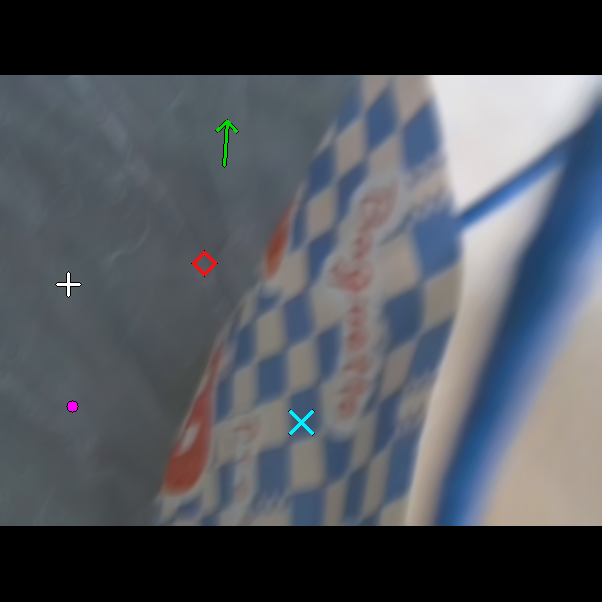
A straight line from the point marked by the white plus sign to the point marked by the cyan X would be 11 inches long.
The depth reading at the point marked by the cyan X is 5 inches.
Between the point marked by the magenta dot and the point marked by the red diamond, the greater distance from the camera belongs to the point marked by the red diamond.
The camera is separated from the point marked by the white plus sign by 14 inches.
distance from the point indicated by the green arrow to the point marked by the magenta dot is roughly 9 inches
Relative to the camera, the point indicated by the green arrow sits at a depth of 18 inches.
